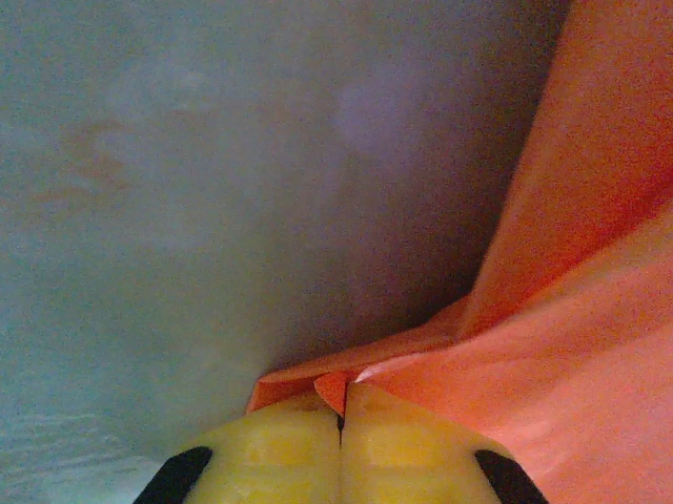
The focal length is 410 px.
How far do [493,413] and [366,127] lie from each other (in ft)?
0.304

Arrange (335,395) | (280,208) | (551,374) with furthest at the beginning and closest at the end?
(551,374)
(335,395)
(280,208)

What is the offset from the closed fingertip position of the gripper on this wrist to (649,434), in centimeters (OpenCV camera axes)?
(10.8, 3.4, 4.8)

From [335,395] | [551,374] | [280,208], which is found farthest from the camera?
[551,374]

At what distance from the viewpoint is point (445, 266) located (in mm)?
88

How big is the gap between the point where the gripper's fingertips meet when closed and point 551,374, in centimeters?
6.0

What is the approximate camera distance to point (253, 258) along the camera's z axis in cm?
6.3

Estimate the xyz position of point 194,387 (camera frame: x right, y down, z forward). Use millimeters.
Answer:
(-24, 23, 69)

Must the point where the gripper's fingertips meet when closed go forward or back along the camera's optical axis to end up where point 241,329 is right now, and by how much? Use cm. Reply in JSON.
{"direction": "back", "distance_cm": 2.7}

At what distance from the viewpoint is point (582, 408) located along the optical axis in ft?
0.417

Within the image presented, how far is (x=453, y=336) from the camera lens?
0.091 metres

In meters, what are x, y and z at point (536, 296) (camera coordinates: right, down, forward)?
(0.045, 0.010, 0.092)

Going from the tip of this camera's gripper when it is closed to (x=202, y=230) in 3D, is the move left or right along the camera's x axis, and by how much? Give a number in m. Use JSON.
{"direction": "left", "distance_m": 0.019}

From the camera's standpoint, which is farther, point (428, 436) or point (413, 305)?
point (413, 305)

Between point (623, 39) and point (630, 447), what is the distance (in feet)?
0.476

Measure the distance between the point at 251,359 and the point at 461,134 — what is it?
0.178ft

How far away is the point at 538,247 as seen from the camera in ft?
0.281

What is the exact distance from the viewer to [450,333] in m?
0.091

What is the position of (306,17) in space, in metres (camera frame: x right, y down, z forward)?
(-0.004, -0.029, 0.050)

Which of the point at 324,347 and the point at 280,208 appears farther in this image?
the point at 324,347

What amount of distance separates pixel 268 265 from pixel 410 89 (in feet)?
0.114

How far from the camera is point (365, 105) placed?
0.060 m

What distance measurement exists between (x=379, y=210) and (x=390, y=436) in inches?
1.50

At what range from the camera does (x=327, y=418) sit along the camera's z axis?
0.073 metres

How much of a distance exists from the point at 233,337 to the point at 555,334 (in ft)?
0.255

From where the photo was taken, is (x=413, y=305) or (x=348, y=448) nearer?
(x=348, y=448)

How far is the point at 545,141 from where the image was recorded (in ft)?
0.249
